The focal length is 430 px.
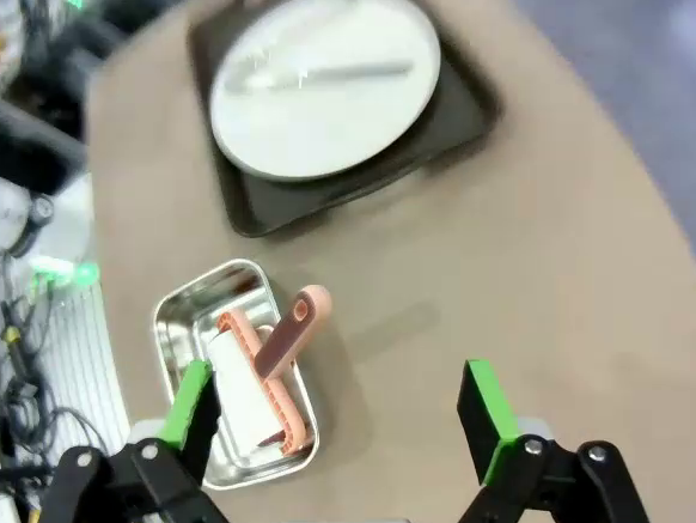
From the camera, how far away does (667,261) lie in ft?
0.997

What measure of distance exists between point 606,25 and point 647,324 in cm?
140.5

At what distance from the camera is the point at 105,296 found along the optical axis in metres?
0.479

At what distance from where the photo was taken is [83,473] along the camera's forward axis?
0.075m

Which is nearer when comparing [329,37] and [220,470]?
[220,470]

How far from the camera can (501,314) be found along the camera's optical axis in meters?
0.342

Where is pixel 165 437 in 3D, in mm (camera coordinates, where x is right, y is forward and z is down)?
(-45, 94, 43)

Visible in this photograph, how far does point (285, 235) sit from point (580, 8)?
58.96 inches

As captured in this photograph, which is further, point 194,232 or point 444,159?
point 194,232

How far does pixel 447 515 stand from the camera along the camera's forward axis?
0.312 metres

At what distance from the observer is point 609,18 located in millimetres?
1175

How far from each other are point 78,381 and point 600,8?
1878 mm

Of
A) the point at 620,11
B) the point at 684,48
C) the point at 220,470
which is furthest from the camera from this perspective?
the point at 620,11

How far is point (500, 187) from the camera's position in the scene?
368mm

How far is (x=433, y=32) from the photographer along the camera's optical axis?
406mm

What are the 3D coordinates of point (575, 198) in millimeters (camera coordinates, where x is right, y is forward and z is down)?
(201, 344, -56)

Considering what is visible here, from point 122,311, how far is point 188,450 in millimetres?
433

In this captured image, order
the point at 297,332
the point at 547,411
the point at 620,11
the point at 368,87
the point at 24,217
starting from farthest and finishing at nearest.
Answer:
the point at 620,11 > the point at 24,217 > the point at 368,87 > the point at 547,411 > the point at 297,332

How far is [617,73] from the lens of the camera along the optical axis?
1.123 m

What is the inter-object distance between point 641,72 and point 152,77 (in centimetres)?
140.1

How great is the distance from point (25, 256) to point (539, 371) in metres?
0.774

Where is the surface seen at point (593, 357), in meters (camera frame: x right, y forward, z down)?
(0.200, 0.308, 0.078)

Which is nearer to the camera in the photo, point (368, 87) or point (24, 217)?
point (368, 87)
